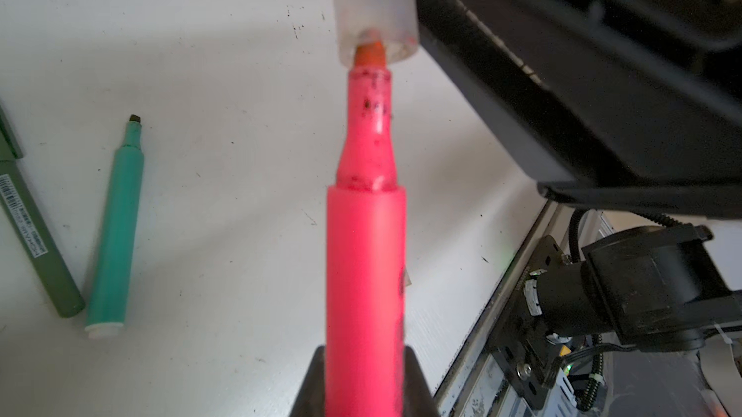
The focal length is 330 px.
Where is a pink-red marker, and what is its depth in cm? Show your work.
Pixel: (367, 197)
Edge pixels: (326, 258), (404, 259)
Size in pixels = sqrt((404 - 326)^2 + (259 - 258)^2) = 78 px
True size ≈ 1.4 cm
Distance = focal length * true size / size in pixels = 330 * 1.4 / 78 = 5.9 cm
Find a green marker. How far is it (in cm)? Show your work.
Pixel: (112, 280)
Edge pixels: (102, 337), (135, 115)
Size in pixels = sqrt((135 - 102)^2 + (337 - 115)^2) = 224 px
True size ≈ 11.7 cm
Distance = focal length * true size / size in pixels = 330 * 11.7 / 224 = 17.2 cm
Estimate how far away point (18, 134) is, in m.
0.179
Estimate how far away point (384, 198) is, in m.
0.060
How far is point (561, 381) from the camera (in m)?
0.329
